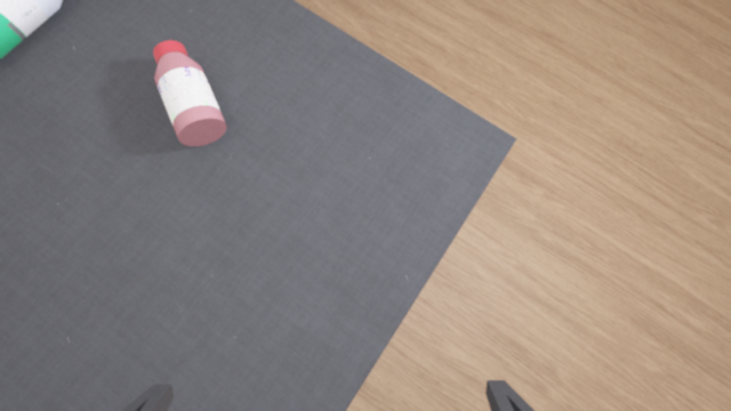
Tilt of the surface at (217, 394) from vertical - 90°
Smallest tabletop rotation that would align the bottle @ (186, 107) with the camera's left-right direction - 64°
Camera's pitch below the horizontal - 72°
